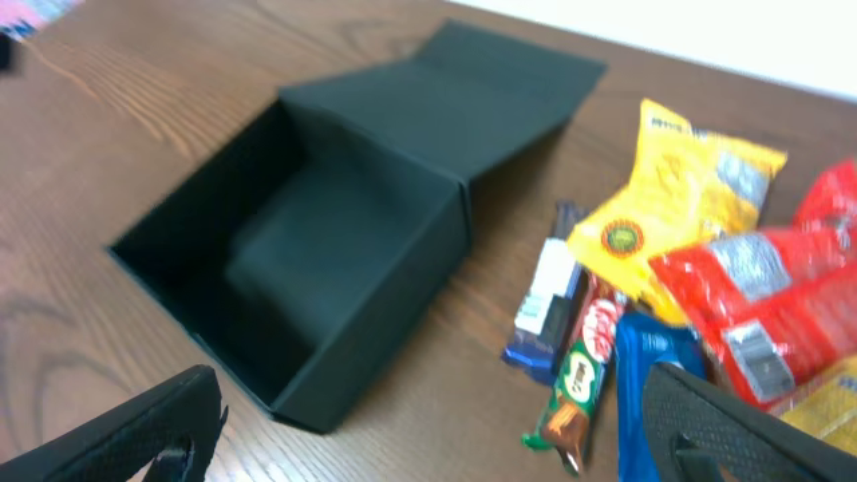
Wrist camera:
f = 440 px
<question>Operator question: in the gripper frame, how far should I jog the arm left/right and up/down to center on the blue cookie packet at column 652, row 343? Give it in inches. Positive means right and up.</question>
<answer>[5.3, -3.6]</answer>
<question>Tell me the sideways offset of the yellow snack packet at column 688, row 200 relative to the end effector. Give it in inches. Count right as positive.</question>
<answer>7.1</answer>
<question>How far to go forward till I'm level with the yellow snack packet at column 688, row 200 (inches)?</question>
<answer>8.3</answer>
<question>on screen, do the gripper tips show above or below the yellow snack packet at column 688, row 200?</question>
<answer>below</answer>
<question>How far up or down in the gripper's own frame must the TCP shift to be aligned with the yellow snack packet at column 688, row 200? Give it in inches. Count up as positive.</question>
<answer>-1.1</answer>
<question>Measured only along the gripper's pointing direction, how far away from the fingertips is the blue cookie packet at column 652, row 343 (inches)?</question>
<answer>5.4</answer>
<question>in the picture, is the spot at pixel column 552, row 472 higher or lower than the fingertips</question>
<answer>lower</answer>
